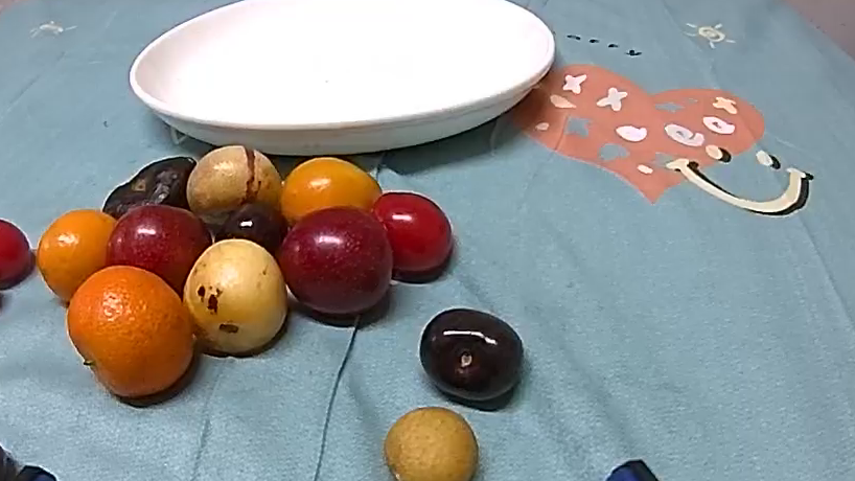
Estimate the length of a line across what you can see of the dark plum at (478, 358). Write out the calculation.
Physical size ≈ 3.3 cm
Opposite edges: (419, 343), (521, 369)
Size in the image = √((521 - 419)² + (369 - 343)²) = 105 px
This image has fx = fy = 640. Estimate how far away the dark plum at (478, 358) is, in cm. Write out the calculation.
Depth = focal length · physical size / size in the image = 640 · 3.3 / 105 = 20.1 cm
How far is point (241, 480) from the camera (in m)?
0.18
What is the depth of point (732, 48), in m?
0.39
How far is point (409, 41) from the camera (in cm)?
42.4
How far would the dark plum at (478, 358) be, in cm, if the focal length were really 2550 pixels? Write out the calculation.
Depth = focal length · physical size / size in the image = 2550 · 3.3 / 105 = 80.1 cm
